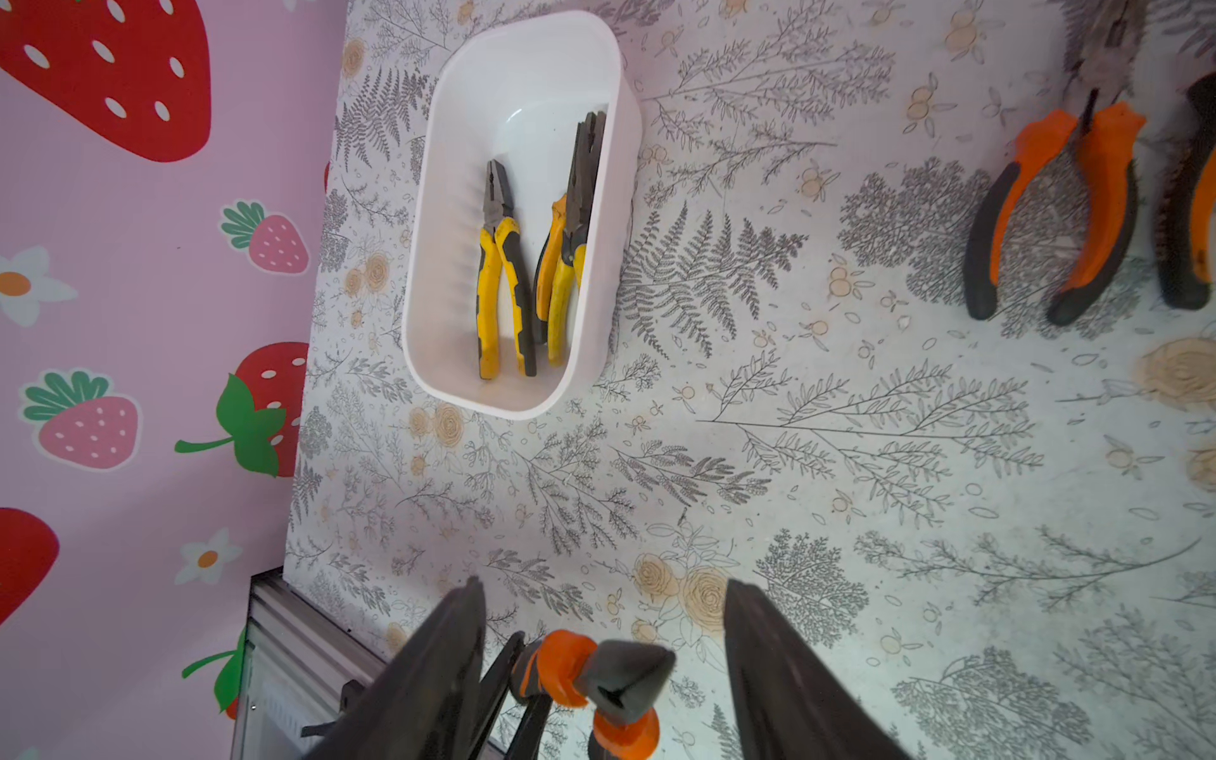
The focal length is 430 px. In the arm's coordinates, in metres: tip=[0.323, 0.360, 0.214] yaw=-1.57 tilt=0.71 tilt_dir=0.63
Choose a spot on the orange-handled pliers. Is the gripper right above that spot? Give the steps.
Orange-handled pliers: at (1099, 80)
Going straight down, the gripper lands at: (740, 485)
Error right in the picture ≈ 0.163 m
Error up in the picture ≈ 0.183 m
Picture right, in the arm's axes = (cos(yaw), sin(yaw)) = (cos(-1.57), sin(-1.57)) = (0.001, -1.000)
Picture up, in the arm's axes = (-sin(yaw), cos(yaw)) = (1.000, 0.001)
Move = error right × picture right + error up × picture up = 0.163 × (0.001, -1.000) + 0.183 × (1.000, 0.001) = (0.183, -0.163) m
Goal = tip + move = (0.323, 0.360) + (0.183, -0.163) = (0.506, 0.197) m
Distance to move = √(0.183² + (-0.163)²) = 0.245 m
Lined up (within 0.02 m)? 0.245 ≥ 0.02, so no
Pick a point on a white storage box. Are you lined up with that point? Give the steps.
White storage box: at (538, 72)
Going straight down, the gripper lands at: (740, 485)
Error right in the picture ≈ -0.142 m
Error up in the picture ≈ 0.290 m
Picture right, in the arm's axes = (cos(yaw), sin(yaw)) = (cos(-1.57), sin(-1.57)) = (0.001, -1.000)
Picture up, in the arm's axes = (-sin(yaw), cos(yaw)) = (1.000, 0.001)
Move = error right × picture right + error up × picture up = -0.142 × (0.001, -1.000) + 0.290 × (1.000, 0.001) = (0.290, 0.142) m
Goal = tip + move = (0.323, 0.360) + (0.290, 0.142) = (0.613, 0.502) m
Distance to move = √(0.290² + 0.142²) = 0.323 m
Lined up (within 0.02 m)? 0.323 ≥ 0.02, so no
